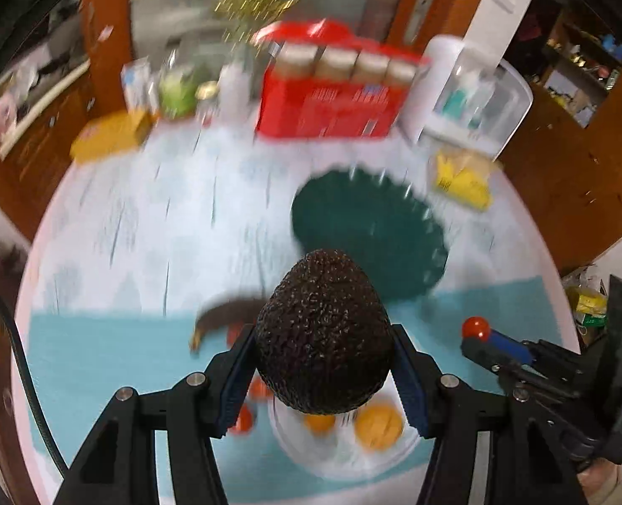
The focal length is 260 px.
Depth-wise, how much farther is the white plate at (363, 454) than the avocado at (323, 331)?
around 12.7 cm
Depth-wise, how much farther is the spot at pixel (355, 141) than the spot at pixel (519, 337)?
around 18.3 cm
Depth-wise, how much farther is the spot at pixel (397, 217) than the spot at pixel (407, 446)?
around 16.9 cm
